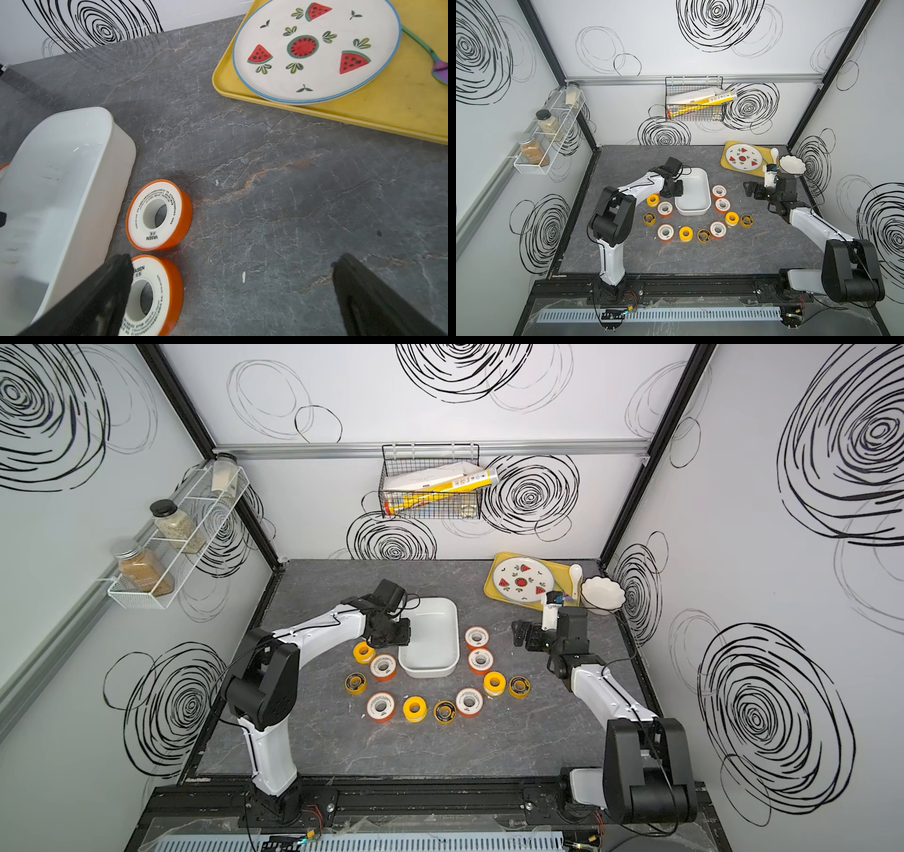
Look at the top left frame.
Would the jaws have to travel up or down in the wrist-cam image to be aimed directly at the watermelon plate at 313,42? up
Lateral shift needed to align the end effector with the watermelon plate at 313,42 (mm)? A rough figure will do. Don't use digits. right: one hundred eight millimetres
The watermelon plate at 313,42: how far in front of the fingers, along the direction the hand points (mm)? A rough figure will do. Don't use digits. two hundred fifty-six millimetres
